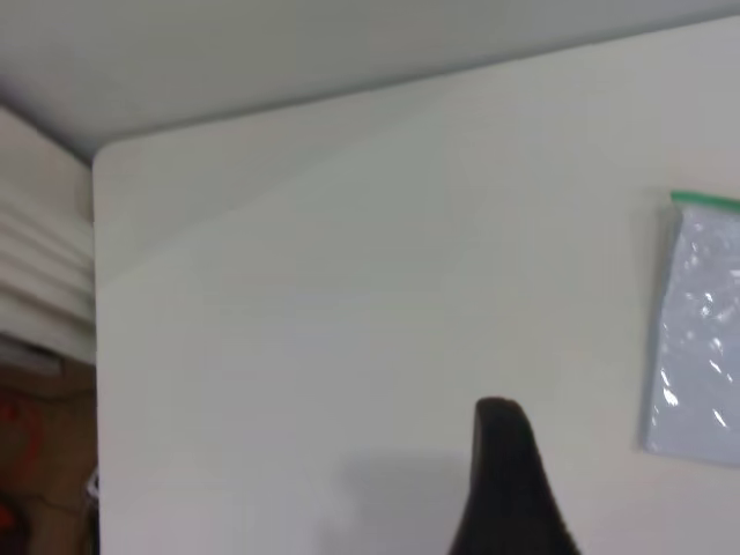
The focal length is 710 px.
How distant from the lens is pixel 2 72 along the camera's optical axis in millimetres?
650

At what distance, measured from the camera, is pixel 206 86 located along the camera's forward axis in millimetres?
716

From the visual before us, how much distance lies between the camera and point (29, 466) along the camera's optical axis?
1649 mm

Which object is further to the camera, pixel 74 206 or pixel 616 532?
pixel 74 206

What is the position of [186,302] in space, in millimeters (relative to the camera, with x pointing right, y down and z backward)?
(-189, 16, -702)

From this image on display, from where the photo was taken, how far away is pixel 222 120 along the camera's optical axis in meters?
0.756

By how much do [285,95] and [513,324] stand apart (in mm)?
341

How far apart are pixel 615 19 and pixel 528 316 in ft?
1.056

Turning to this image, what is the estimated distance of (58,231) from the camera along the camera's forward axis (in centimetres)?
72.5

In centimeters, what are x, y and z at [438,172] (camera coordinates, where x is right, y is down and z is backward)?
(6.1, -11.3, -70.6)

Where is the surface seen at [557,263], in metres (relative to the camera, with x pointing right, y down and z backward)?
(0.169, -0.022, -0.666)

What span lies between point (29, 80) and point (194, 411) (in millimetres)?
345

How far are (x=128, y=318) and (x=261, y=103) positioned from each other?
0.867ft

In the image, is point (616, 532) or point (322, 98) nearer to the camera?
point (616, 532)

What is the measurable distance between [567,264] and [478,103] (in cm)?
19.1

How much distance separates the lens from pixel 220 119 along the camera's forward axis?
2.520 ft

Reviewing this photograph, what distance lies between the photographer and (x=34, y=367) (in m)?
1.583

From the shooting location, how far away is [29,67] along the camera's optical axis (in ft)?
2.131

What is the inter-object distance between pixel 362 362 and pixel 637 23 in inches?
17.50

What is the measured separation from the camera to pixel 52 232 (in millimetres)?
720
